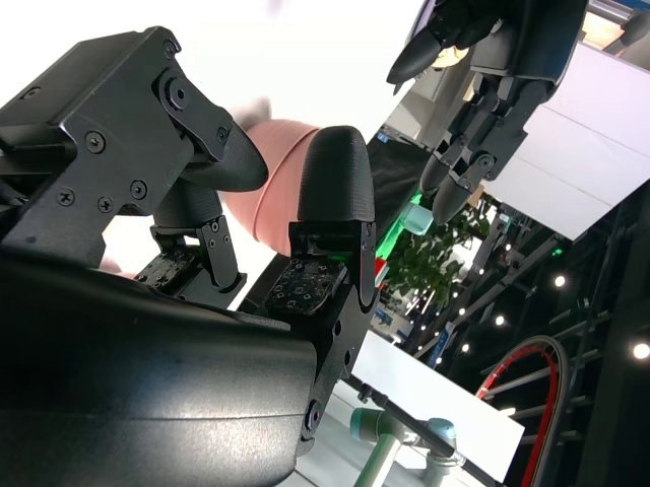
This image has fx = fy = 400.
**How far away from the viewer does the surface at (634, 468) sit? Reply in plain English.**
Seen from the camera, the surface at (634, 468) lies at a depth of 268.8 cm.

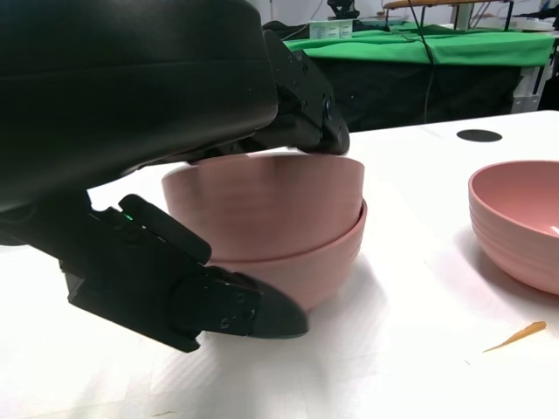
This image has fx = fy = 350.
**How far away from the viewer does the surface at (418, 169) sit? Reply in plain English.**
Seen from the camera, the surface at (418, 169) lies at a depth of 41.8 cm.

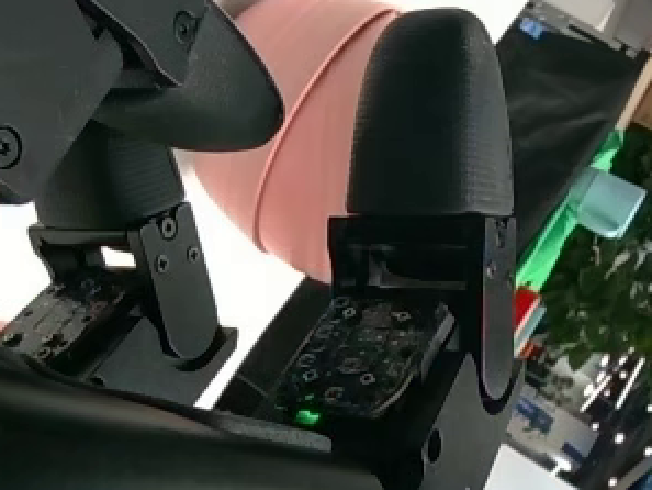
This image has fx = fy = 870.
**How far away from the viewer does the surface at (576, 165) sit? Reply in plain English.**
Seen from the camera, the surface at (576, 165) lies at a depth of 110.2 cm.

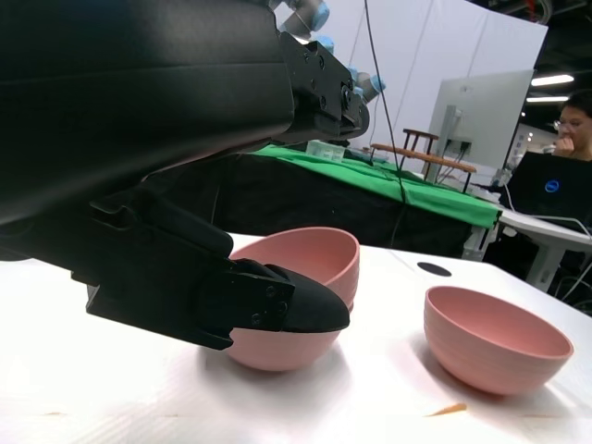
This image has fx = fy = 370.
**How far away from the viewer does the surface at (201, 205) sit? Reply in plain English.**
Seen from the camera, the surface at (201, 205) lies at a depth of 89.4 cm.

